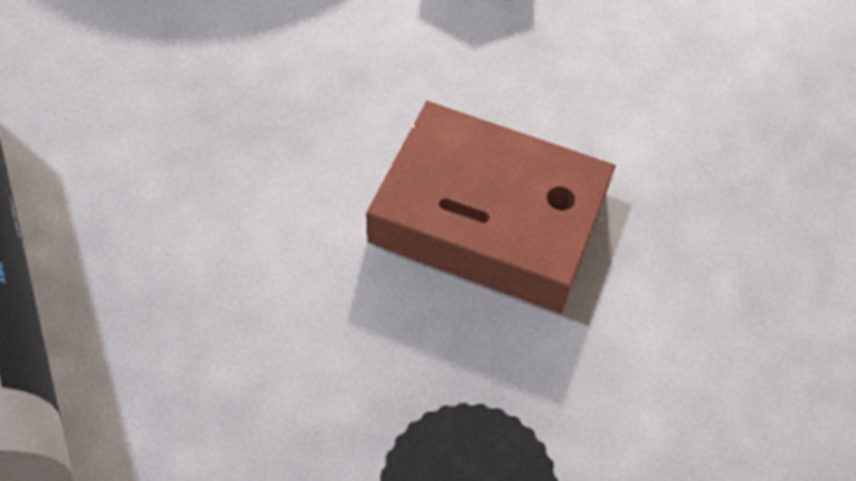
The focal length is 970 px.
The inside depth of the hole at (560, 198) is 1.0 cm.
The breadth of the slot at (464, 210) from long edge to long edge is 0.4 cm.
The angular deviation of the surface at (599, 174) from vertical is 90°.
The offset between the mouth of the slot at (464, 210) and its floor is 0.6 cm.
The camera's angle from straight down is 32°.
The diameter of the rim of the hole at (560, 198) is 0.9 cm.
